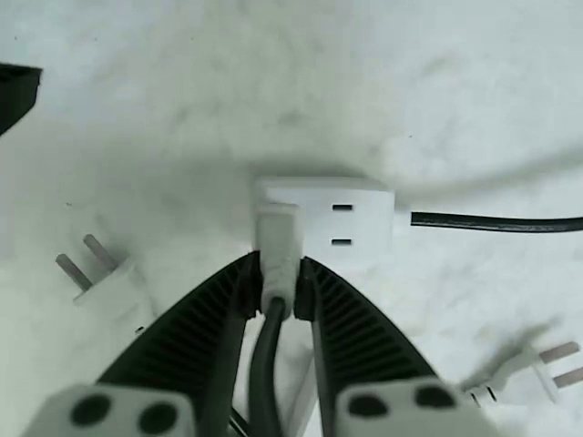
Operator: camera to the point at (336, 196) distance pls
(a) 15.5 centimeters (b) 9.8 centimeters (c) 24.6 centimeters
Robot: (a)
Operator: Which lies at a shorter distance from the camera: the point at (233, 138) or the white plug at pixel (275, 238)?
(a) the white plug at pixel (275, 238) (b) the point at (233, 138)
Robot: (a)
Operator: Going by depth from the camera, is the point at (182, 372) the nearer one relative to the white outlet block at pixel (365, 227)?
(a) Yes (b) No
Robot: (a)
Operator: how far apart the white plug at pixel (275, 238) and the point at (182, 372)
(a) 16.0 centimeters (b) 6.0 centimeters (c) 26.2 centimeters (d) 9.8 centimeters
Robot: (b)
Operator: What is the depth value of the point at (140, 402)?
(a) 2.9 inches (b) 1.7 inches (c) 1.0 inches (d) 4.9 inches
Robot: (a)
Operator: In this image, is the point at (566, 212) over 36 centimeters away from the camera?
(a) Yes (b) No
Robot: (b)
